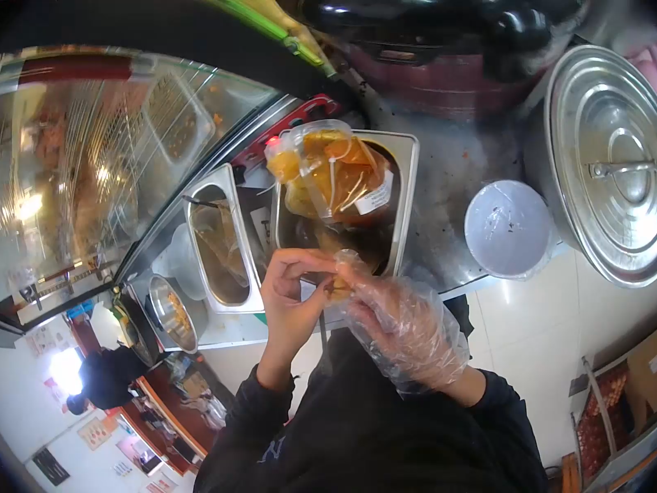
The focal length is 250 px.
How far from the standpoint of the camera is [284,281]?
25.2 cm

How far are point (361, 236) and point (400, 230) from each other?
0.09 meters

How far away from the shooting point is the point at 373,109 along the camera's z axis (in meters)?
0.31

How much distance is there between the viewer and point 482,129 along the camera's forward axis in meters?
0.25

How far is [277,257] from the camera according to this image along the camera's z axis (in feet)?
0.78

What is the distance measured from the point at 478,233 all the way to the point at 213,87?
1.266 feet

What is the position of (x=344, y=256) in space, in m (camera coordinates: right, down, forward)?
(0.016, 0.009, 0.241)

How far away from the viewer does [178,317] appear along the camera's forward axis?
584mm

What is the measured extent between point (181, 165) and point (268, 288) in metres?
0.22

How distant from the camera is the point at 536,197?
18.8 centimetres

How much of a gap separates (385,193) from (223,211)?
17.8 cm

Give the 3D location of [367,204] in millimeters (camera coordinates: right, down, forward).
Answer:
(36, -39, 236)

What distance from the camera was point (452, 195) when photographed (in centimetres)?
29.1

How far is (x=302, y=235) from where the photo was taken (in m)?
0.31

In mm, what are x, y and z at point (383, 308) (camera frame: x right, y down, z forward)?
(45, 51, 203)

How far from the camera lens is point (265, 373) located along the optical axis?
265 mm
